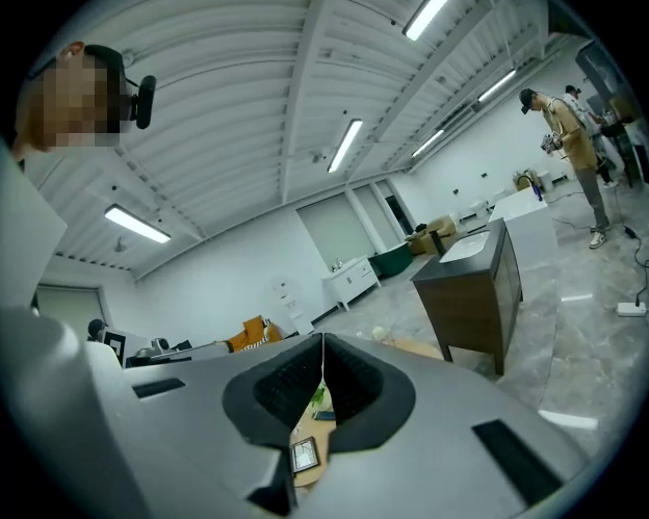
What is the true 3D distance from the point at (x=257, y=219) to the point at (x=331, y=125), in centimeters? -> 243.4cm
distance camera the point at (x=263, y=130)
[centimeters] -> 159.3cm
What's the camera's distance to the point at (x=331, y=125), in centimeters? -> 202.2cm
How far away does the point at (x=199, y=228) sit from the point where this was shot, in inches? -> 104.6in
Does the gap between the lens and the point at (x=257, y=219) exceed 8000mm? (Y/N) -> N
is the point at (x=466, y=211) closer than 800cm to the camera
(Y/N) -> Y
